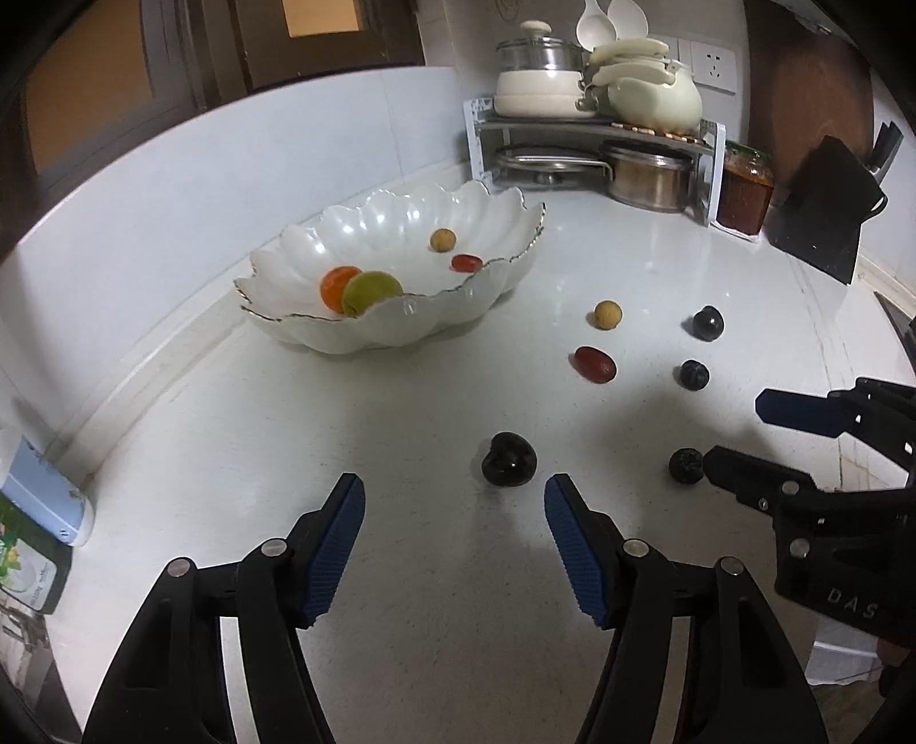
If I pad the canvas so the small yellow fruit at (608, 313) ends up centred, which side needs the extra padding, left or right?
Right.
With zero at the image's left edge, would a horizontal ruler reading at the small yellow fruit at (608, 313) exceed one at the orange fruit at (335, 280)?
Yes.
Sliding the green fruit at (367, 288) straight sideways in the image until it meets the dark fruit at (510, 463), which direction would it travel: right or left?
Right.
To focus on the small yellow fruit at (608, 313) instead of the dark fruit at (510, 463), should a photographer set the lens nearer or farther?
Farther.
